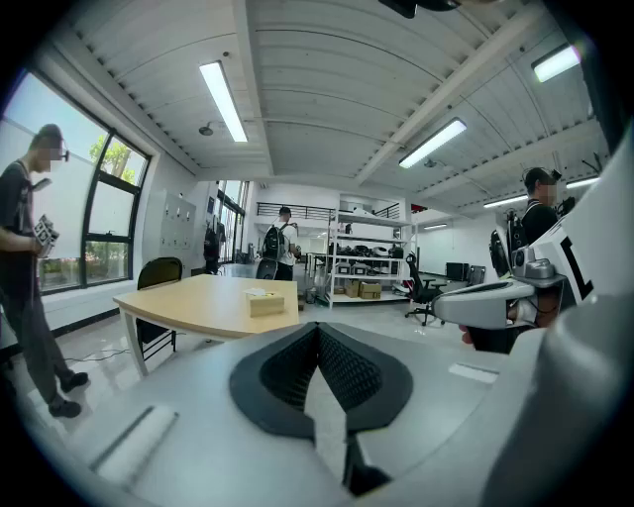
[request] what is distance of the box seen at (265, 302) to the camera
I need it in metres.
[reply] around 0.633 m
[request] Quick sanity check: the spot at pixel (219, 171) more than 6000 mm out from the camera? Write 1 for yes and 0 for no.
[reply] 0
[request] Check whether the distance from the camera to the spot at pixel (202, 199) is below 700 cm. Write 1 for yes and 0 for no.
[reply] 1
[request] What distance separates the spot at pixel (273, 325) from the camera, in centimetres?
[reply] around 54.2 cm
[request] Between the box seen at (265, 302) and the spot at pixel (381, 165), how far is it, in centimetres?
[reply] around 319.1 cm
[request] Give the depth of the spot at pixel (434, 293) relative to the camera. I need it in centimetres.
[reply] around 207.7 cm
